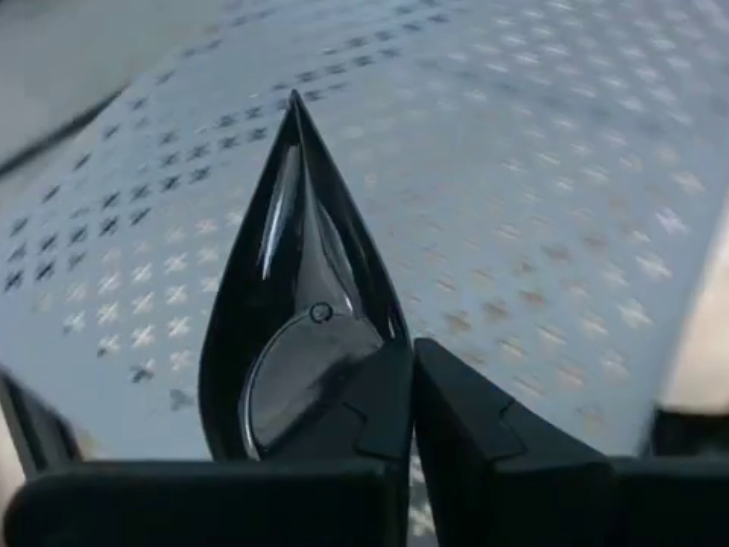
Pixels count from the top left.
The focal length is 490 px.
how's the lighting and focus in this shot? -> it's a bit dim and soft, with blur toward the edges and some shiny reflections.
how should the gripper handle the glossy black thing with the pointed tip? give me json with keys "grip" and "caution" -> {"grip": "close the jaws gently on its rim and keep it level", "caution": "the surface looks smooth and shiny, so it could slip or get scratched"}
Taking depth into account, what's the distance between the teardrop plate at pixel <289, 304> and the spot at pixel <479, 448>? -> 0.068 metres
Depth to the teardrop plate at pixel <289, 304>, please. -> 0.119 metres
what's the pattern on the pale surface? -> rows of small star-like crosses
